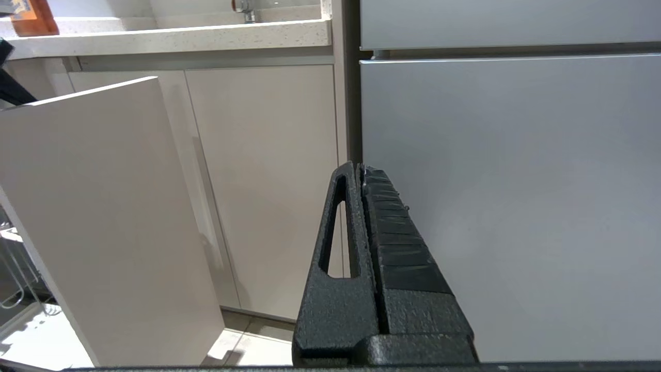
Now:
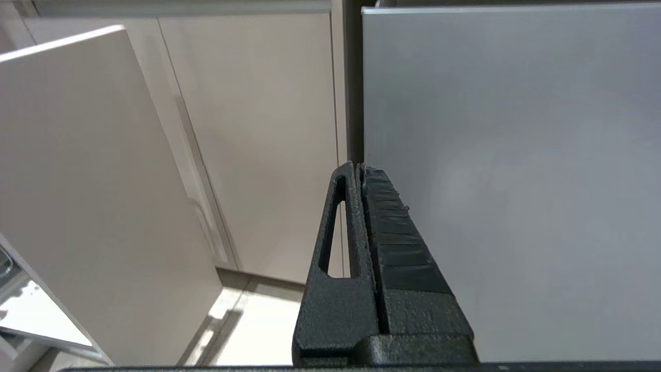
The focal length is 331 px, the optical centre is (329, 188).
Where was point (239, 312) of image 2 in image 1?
[240, 353]
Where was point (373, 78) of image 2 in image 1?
[371, 118]
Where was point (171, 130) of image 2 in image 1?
[187, 168]
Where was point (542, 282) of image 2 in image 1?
[539, 312]
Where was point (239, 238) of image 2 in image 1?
[243, 275]
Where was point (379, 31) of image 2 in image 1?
[376, 80]
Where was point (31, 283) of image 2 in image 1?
[36, 316]
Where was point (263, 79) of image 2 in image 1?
[274, 122]
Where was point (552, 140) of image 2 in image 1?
[531, 171]
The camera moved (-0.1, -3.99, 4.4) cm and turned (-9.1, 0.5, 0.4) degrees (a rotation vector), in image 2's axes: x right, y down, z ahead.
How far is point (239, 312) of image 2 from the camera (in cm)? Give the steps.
Same point in image 1: (240, 353)
Lens distortion: small
With the camera's turn undone = (240, 353) rotated by (9.1, -0.5, -0.4) degrees = (243, 293)
Parallax in y = 293 - 312 = -19 px
Pixels from centre = 293 - 188 = 105 px
Depth = (focal length * move down - pixels from centre * move ahead) / parallax = (331 * (-3.99) - 105 * 4.4) / (-19) = (-1320.69 - 462) / (-19) = -1782.69 / (-19) = 93.8 cm
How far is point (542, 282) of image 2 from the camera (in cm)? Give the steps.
Same point in image 1: (539, 312)
Lens distortion: small
With the camera's turn undone = (539, 312) rotated by (9.1, -0.5, -0.4) degrees = (526, 253)
Parallax in y = 253 - 282 = -29 px
Pixels from centre = 253 - 188 = 65 px
Depth = (focal length * move down - pixels from centre * move ahead) / parallax = (331 * (-3.99) - 65 * 4.4) / (-29) = (-1320.69 - 286) / (-29) = -1606.69 / (-29) = 55.4 cm
